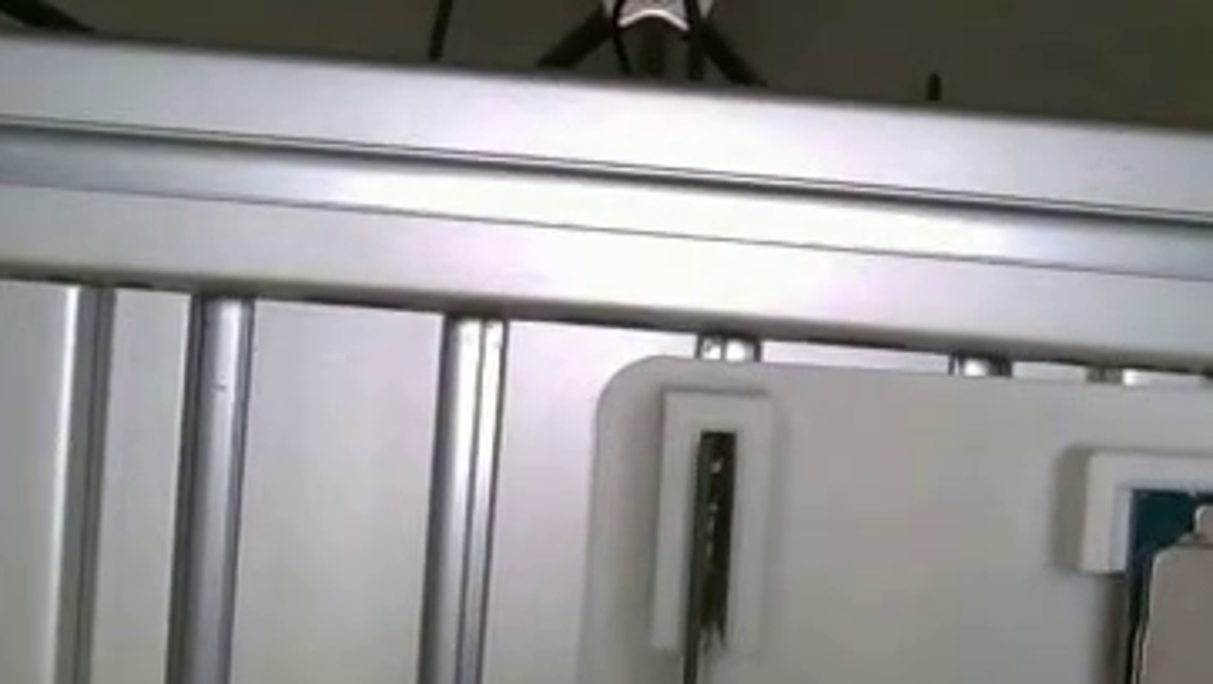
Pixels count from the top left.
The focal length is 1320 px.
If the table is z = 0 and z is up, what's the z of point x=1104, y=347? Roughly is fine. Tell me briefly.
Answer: Point x=1104, y=347 is 0 cm above the table.
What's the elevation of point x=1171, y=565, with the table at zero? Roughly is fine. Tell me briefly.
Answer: Measured up from the table, point x=1171, y=565 is at 2 cm.
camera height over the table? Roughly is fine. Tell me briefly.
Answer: The lens's height over the table is 21 cm.
